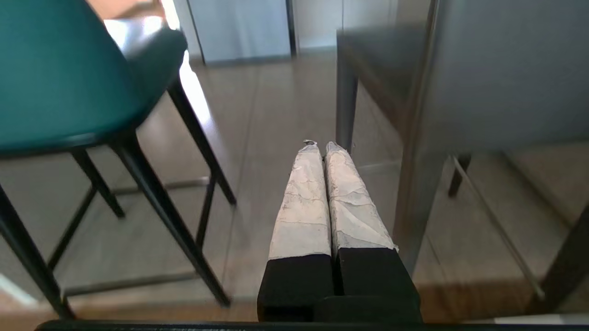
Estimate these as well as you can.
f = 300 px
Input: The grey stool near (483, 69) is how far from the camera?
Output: Close to 0.284 m.
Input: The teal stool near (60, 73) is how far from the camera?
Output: Close to 0.359 m.
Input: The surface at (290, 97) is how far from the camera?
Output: Close to 1.669 m.
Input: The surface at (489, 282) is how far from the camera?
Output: Close to 0.779 m.
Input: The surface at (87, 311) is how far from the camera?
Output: Close to 0.804 m.
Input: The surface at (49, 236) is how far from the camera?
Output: Close to 0.871 m.
